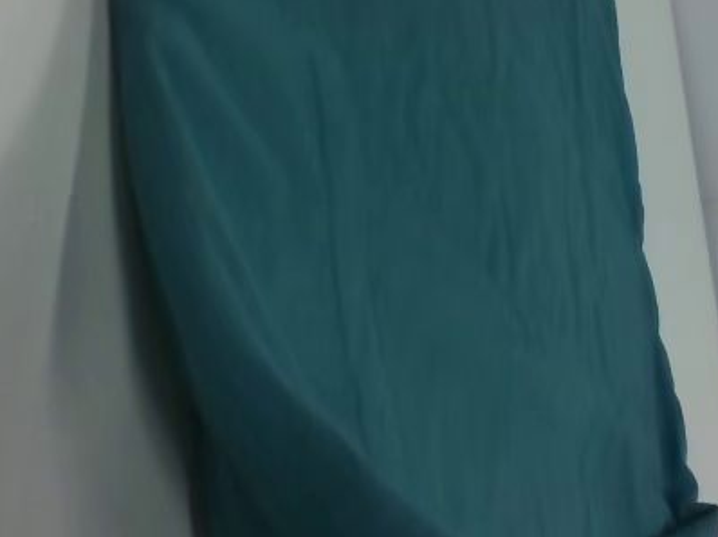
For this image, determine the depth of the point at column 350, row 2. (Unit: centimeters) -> It's 34.1 centimeters away.
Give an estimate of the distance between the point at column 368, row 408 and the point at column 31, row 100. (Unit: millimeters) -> Estimated: 134 millimeters.
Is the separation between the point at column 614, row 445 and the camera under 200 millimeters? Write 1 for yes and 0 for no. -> 0
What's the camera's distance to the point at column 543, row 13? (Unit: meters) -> Around 0.585 meters.
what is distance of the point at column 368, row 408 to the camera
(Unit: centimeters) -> Somewhere near 29.7 centimeters.
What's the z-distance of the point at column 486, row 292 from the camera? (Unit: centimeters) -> 40.4 centimeters, roughly.
